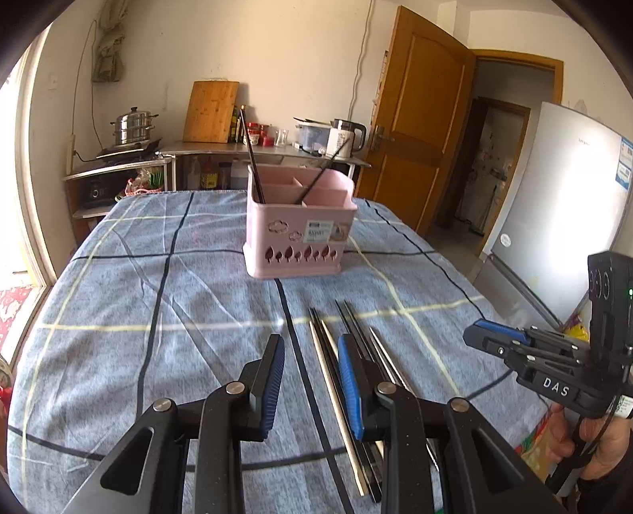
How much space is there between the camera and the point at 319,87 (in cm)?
143.1

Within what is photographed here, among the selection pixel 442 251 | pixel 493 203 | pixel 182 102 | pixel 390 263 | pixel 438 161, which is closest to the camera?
pixel 390 263

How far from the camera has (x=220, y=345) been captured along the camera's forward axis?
0.229m

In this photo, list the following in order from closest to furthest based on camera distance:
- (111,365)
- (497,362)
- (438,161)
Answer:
1. (111,365)
2. (497,362)
3. (438,161)

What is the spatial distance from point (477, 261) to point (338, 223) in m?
2.816

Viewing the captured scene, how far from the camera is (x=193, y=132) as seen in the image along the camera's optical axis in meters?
1.300

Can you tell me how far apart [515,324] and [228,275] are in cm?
104.2

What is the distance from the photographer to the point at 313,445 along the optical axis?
16.1 centimetres

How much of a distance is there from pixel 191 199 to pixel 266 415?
1.907 ft

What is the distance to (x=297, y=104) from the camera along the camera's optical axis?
4.815 feet

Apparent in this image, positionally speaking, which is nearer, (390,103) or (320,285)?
(320,285)

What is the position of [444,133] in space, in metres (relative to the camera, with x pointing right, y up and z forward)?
(0.956, 0.945, 1.496)

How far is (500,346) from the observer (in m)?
0.138

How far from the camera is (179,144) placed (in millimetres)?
1228

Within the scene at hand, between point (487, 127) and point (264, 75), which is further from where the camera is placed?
point (487, 127)

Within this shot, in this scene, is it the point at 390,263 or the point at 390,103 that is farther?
the point at 390,103

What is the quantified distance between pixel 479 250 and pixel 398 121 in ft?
6.740

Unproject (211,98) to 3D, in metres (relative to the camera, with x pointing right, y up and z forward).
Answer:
(-0.658, 1.034, 1.232)

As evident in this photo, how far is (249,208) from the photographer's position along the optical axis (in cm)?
32.8

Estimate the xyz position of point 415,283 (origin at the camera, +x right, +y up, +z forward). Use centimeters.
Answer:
(16.8, -4.2, 39.3)

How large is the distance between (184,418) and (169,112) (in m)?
1.805

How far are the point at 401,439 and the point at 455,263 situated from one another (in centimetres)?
258.5

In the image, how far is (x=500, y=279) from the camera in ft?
2.715
